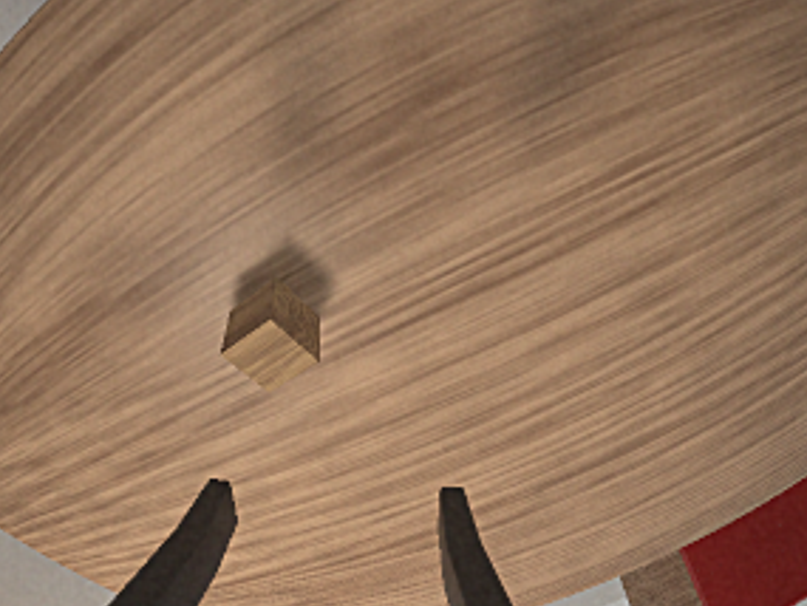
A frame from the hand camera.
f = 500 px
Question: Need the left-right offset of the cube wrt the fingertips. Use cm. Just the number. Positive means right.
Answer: -2.9

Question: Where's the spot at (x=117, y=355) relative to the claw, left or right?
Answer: left

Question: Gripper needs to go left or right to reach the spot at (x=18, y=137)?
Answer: left

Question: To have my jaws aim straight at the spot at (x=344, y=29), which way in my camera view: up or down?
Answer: up

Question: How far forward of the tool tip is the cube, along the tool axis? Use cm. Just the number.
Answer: 6.2

